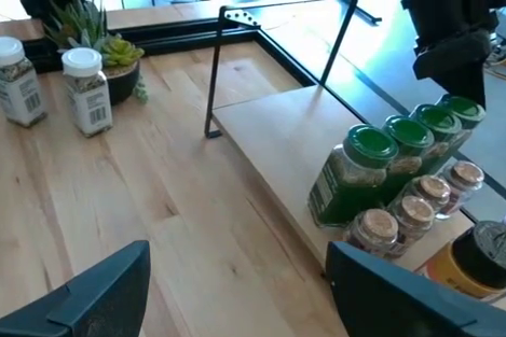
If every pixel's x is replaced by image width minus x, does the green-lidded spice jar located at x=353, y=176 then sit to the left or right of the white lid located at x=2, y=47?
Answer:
left
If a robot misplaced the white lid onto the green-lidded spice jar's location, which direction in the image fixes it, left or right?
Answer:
left
